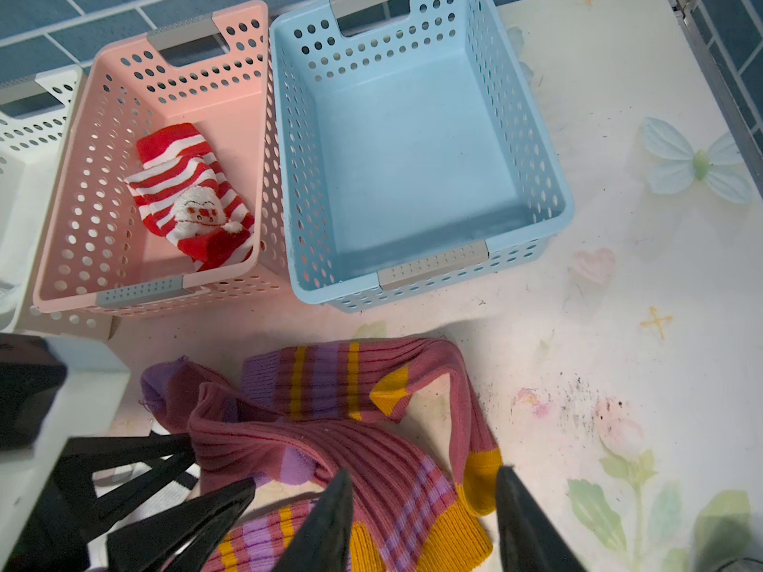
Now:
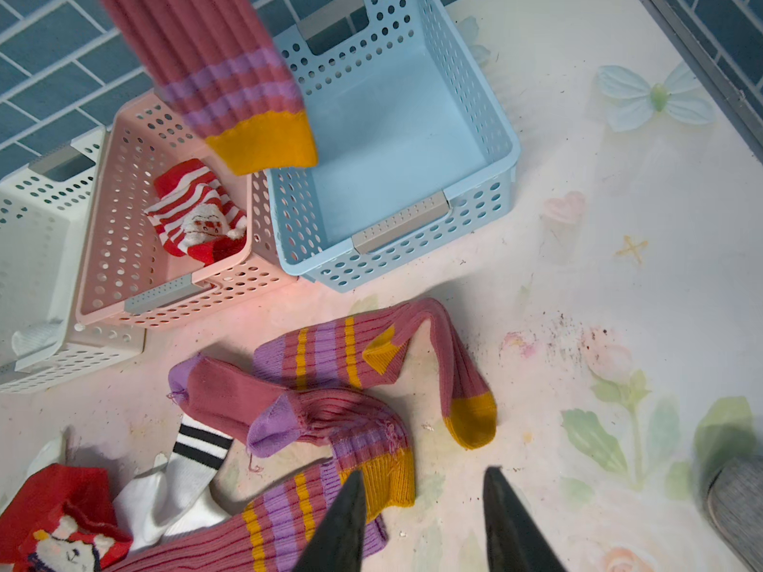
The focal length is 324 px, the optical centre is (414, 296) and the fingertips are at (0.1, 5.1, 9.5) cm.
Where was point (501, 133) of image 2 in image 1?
[551, 184]
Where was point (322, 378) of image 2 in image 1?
[319, 404]
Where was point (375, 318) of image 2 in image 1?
[382, 348]
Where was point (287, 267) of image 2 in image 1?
[300, 293]
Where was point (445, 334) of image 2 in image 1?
[465, 389]
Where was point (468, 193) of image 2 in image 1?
[510, 248]
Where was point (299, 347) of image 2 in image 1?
[296, 366]
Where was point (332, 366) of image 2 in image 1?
[330, 393]
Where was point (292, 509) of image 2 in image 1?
[274, 545]
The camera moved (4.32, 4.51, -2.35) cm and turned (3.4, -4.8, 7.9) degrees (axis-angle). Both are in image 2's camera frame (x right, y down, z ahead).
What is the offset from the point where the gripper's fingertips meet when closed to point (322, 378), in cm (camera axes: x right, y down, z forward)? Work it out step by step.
In image 1: (319, 404)
Lens distortion: small
Corrected for the turn = (319, 404) rotated by (-3.4, 4.8, -7.9) degrees = (363, 434)
Shift in y = 434 - 378 = 56 px
Pixels from centre = 434 - 296 = 138 px
Depth = (focal length · move down - pixels from centre · move ahead) / shift = (324 · 4.51 - 138 · (-2.35)) / 56 = (1461.24 - (-324.3)) / 56 = 1785.54 / 56 = 31.9 cm
Right of the camera ≈ -9.0 cm
Down from the camera ≈ 7.5 cm
Offset = (right, down, depth) - fingertips = (-9.0, 7.5, 31.9) - (0.1, 5.1, 9.5) = (-9.1, 2.4, 22.4) cm
If I closed now, would that point be between the fingertips? no
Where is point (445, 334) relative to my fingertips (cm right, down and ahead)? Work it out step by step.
In image 1: (465, 389)
Lens distortion: small
Corrected for the turn = (465, 389) rotated by (-3.4, 4.8, -7.9) degrees = (509, 402)
Shift in y = 402 - 334 = 68 px
Pixels from centre = 402 - 296 = 106 px
Depth = (focal length · move down - pixels from centre · move ahead) / shift = (324 · 4.51 - 106 · (-2.35)) / 68 = (1461.24 - (-249.1)) / 68 = 1710.34 / 68 = 25.2 cm
Right of the camera = (x - centre x) · depth / focal length = (445 - 414) · 25.2 / 324 = 2.4 cm
Down from the camera = (y - centre y) · depth / focal length = (334 - 296) · 25.2 / 324 = 3.0 cm
Offset = (right, down, depth) - fingertips = (2.4, 3.0, 25.2) - (0.1, 5.1, 9.5) = (2.3, -2.1, 15.7) cm
If I closed now, would that point be between the fingertips? no
